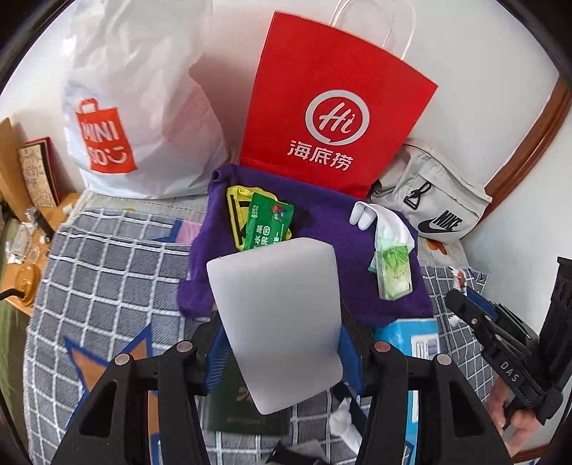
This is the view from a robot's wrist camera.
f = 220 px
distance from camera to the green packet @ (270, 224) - 26.0 cm.
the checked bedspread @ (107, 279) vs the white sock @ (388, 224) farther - The white sock.
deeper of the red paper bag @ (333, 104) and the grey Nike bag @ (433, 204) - The grey Nike bag.
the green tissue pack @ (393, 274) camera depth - 29.2 cm.
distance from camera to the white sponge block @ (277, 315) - 7.9 cm.
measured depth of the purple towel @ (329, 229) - 34.4 cm.
